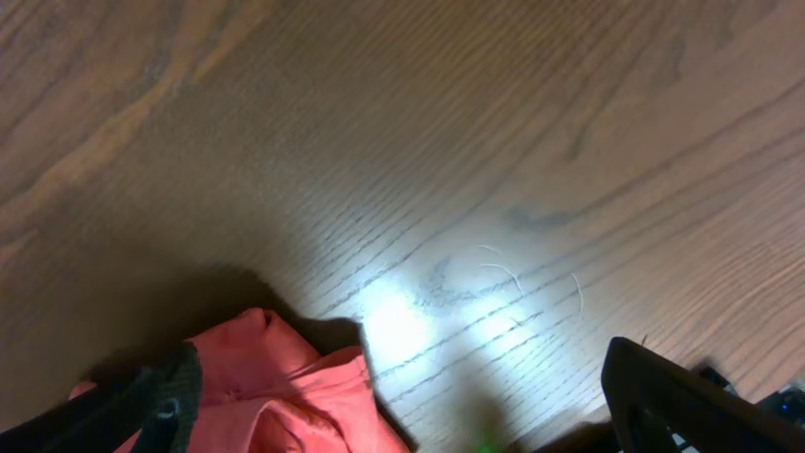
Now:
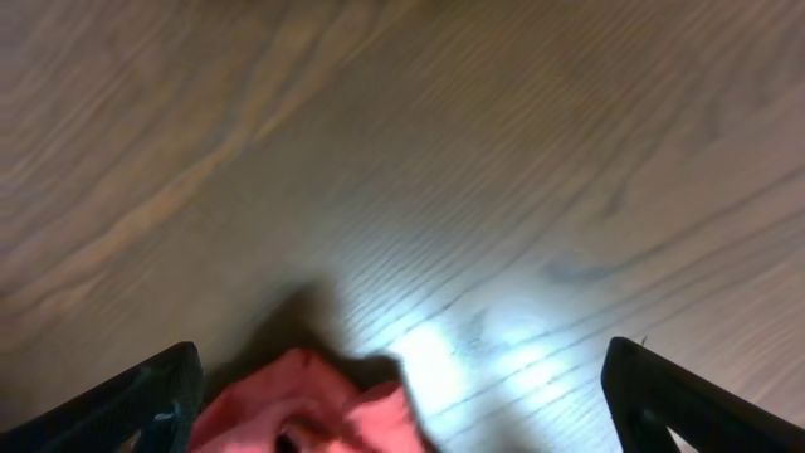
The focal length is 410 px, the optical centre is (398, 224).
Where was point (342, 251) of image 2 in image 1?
[296, 200]
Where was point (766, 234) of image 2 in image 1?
[724, 175]
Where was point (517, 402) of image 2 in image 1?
[481, 349]
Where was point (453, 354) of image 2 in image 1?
[416, 304]
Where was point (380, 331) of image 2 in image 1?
[339, 284]
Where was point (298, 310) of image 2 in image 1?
[252, 264]
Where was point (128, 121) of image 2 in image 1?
[43, 56]
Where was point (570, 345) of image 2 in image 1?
[533, 291]
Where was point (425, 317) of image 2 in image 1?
[385, 268]
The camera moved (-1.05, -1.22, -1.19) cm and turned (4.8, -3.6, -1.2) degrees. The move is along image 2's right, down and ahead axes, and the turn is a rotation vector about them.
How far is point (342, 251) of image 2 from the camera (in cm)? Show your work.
In image 1: (296, 200)
Lens distortion: small
Without the rotation = (296, 200) rotated by (-4.8, 3.6, 1.2) degrees = (323, 233)
Parallax in x = 323 - 342 = -19 px
Pixels from centre = 323 - 398 = -75 px
Depth = (focal length × move right - pixels from centre × move ahead) / parallax = (410 × (-1.05) - (-75) × (-1.19)) / (-19) = (-430.5 - 89.25) / (-19) = -519.75 / (-19) = 27.4 cm
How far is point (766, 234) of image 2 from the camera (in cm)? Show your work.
In image 1: (724, 175)
Lens distortion: small
Without the rotation = (724, 175) rotated by (-4.8, 3.6, 1.2) degrees = (767, 215)
Parallax in y = 215 - 234 = -19 px
Pixels from centre = 215 - 224 = -9 px
Depth = (focal length × move down - pixels from centre × move ahead) / parallax = (410 × (-1.22) - (-9) × (-1.19)) / (-19) = (-500.2 - 10.71) / (-19) = -510.91 / (-19) = 26.9 cm
